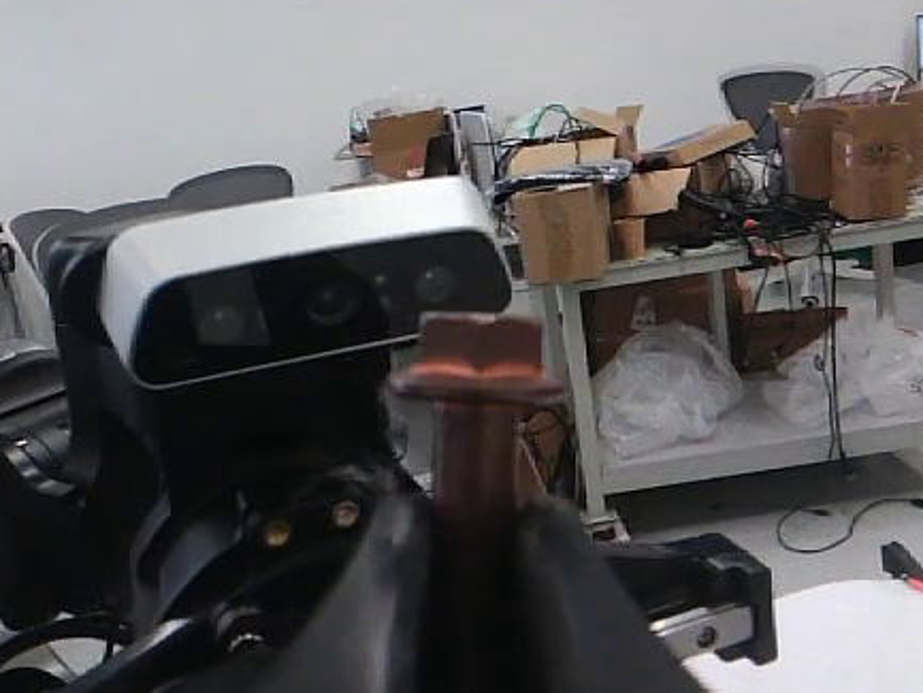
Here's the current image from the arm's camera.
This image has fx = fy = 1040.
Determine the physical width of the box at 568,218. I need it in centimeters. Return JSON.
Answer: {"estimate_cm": 19.4}
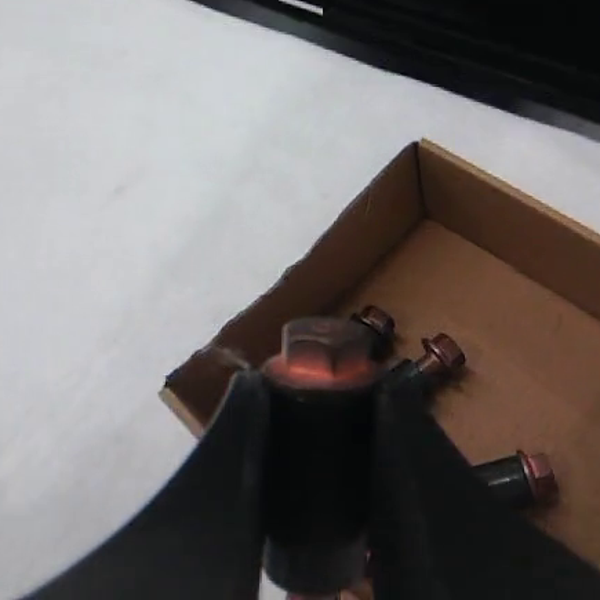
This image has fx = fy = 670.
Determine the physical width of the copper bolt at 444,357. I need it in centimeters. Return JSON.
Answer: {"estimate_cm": 1.9}
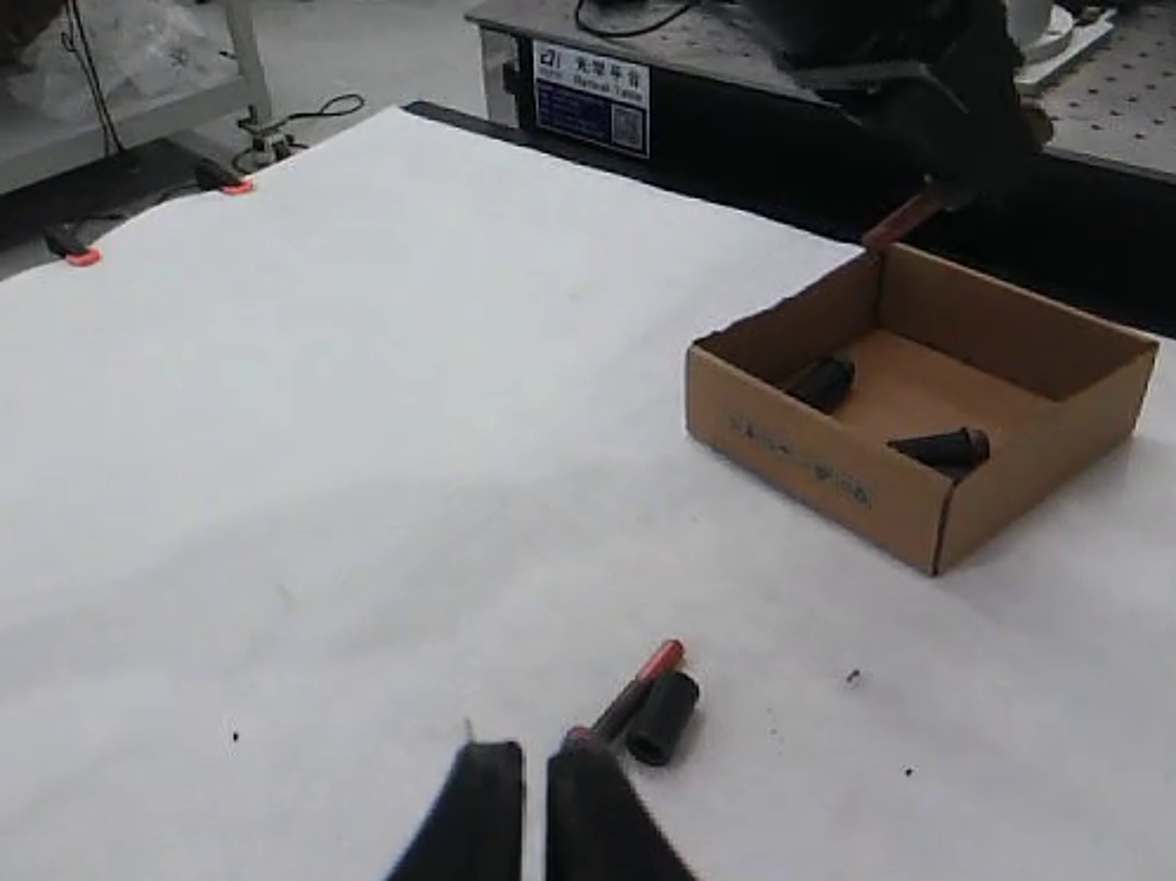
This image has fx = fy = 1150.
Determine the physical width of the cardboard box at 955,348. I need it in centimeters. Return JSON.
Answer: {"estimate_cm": 17.3}
